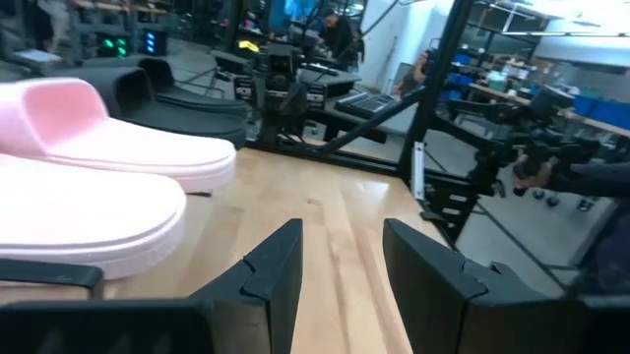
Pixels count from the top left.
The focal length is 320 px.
> Compute the displacement from the fingertips to the pink slide at [60, 129] in the end-effector frame.
(A) 0.201 metres right / 0.011 metres up / 0.135 metres forward
(B) 0.201 metres left / 0.011 metres up / 0.135 metres forward
(B) 0.201 metres left / 0.011 metres up / 0.135 metres forward
> Robot, how far forward along the gripper's axis is the black slide at [121, 84] from your fingertips?
(A) 0.221 metres
(B) 0.473 metres
(A) 0.221 metres
> Estimate how far the black slide at [121, 84] sits to the left or right of the gripper tips.
(A) 0.200 metres right
(B) 0.200 metres left
(B) 0.200 metres left
